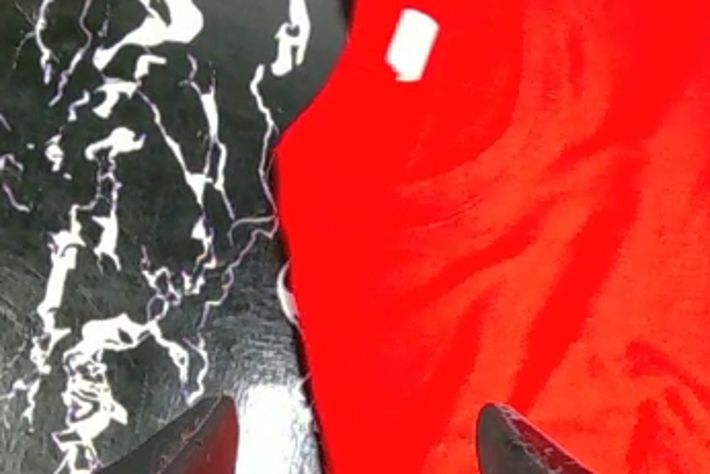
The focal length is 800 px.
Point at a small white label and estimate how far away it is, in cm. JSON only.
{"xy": [415, 31], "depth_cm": 36.1}
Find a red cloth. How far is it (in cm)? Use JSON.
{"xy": [680, 208], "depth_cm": 40.8}
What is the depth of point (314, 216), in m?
0.344
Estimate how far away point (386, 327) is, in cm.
35.2
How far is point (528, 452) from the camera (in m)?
0.115
